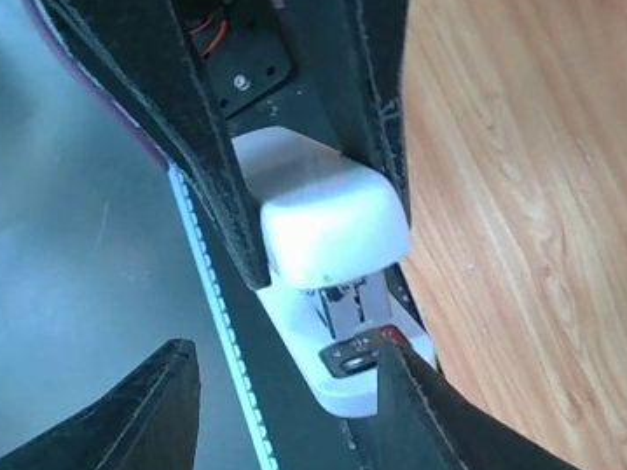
**Based on this photo, what's the distance between the surface at (287,103) and the surface at (217,292)? Round it.**
roughly 5in

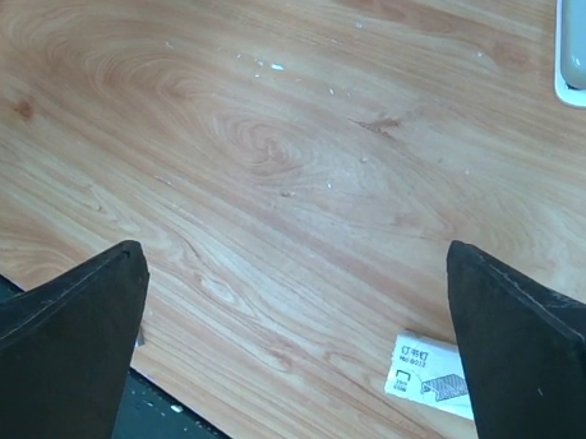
**Based on this photo, what's the distance between the surface at (91,151) and the surface at (518,323)? Round it.**
roughly 13in

